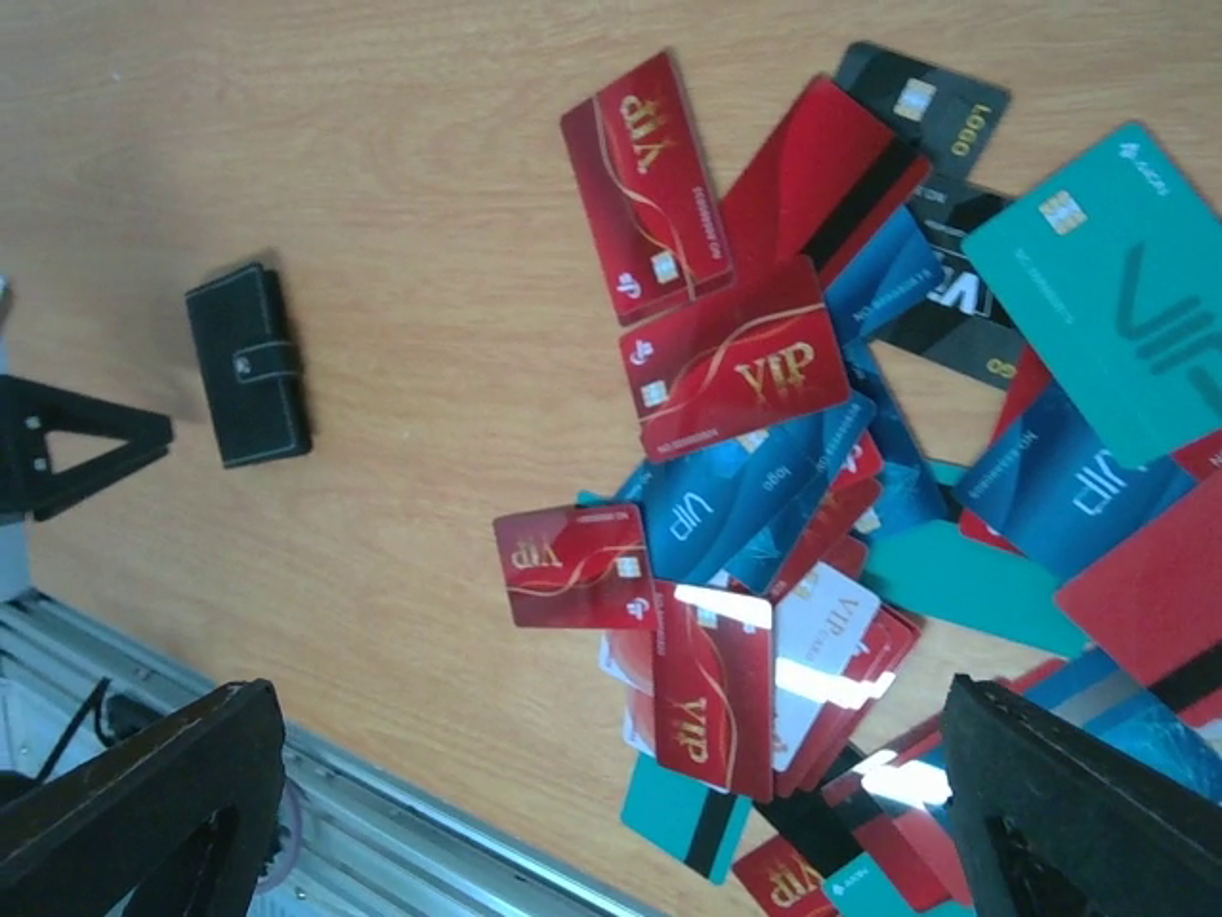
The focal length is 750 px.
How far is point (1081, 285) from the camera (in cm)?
22.0
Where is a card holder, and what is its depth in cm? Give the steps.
Position in the image: (249, 354)
Edges: (229, 274), (271, 458)
Span in the image = sqrt((271 - 229)^2 + (458 - 274)^2) = 189 px
Physical span: about 10.4 cm
Depth = focal length * physical span / span in the image = 750 * 10.4 / 189 = 41.3 cm
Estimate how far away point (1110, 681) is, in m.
0.23
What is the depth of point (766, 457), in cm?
27.5
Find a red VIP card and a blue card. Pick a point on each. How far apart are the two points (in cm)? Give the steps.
Red VIP card: pixel (634, 151), depth: about 28.9 cm
Blue card: pixel (1045, 486), depth: about 23.3 cm
Gap in the image plane: about 17.9 cm
Depth gap = 28.9 - 23.3 = 5.6 cm
Distance = sqrt(gap in the image plane^2 + depth gap^2) = sqrt(17.9^2 + 5.6^2) = 18.8 cm
